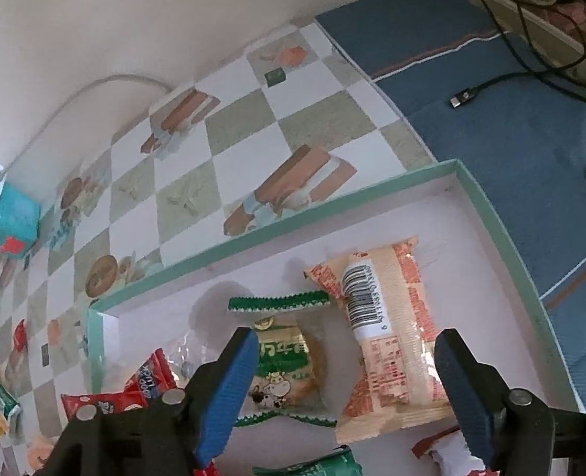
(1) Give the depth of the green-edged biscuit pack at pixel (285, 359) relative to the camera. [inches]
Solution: That's 6.3 in.
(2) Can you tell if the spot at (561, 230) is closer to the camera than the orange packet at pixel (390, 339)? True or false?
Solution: false
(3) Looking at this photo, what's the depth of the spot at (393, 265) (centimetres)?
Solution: The depth is 15.0 cm.
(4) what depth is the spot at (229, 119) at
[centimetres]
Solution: The spot at (229, 119) sits about 29.3 cm away.
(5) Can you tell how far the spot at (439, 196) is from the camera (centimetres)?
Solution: It's 18.6 cm away.
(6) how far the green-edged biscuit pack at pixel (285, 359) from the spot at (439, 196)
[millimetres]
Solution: I'd say 134 mm.
